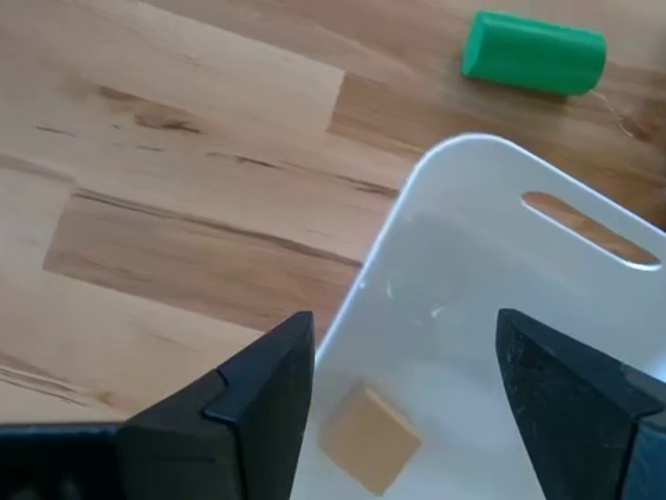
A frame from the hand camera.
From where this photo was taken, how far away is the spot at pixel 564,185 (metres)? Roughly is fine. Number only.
0.14
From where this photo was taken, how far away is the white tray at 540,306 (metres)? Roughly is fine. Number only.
0.22
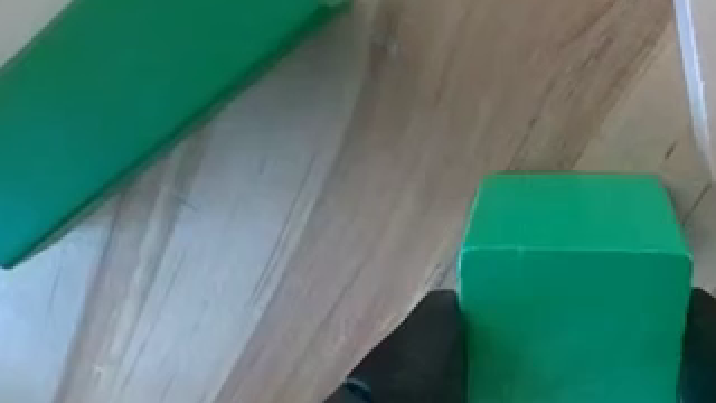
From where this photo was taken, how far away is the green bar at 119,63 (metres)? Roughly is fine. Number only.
0.12
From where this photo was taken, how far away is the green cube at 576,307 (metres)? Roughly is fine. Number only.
0.09
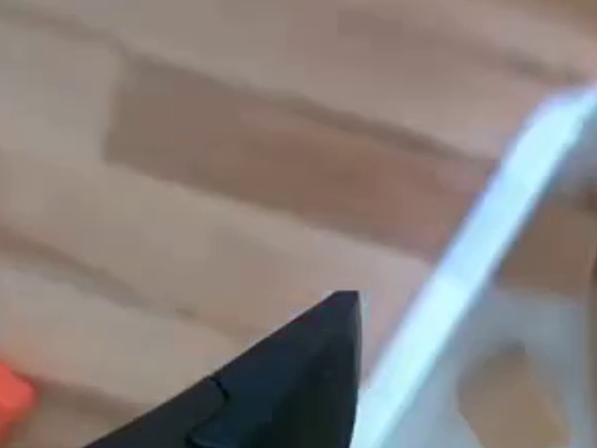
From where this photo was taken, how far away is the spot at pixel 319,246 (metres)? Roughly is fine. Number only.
0.25
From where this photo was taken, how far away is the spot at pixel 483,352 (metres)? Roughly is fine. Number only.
0.25
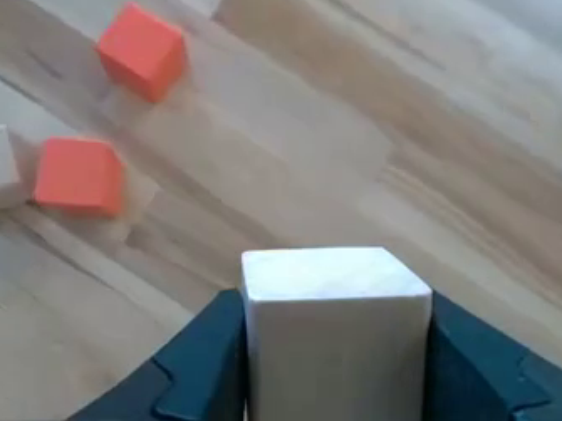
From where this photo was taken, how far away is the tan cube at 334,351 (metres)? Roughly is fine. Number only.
0.08
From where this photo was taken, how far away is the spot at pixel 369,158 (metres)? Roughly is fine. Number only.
0.28
